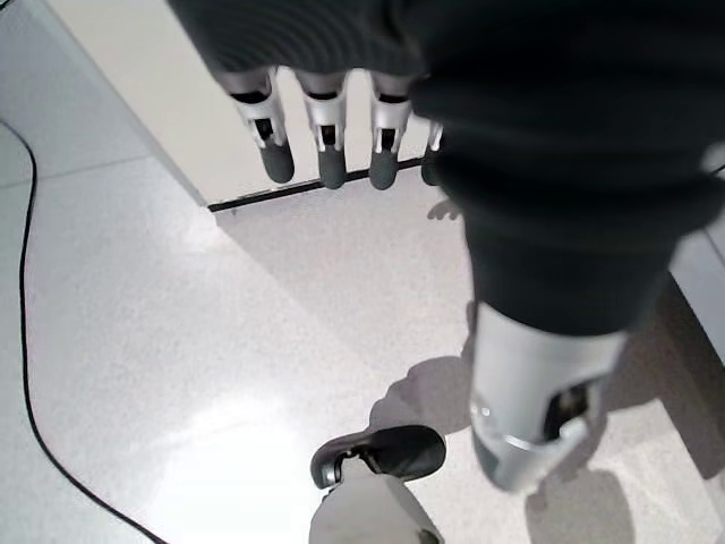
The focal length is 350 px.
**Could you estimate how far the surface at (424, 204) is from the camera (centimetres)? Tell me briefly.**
In this image, the depth of the surface at (424, 204) is roughly 57.4 cm.

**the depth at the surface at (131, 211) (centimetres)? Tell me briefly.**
The surface at (131, 211) appears at a camera distance of 59.4 cm.

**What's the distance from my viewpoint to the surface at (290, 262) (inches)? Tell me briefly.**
The surface at (290, 262) is at a depth of 21.8 in.

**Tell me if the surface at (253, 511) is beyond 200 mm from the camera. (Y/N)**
Y

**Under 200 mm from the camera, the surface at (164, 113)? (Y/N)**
N

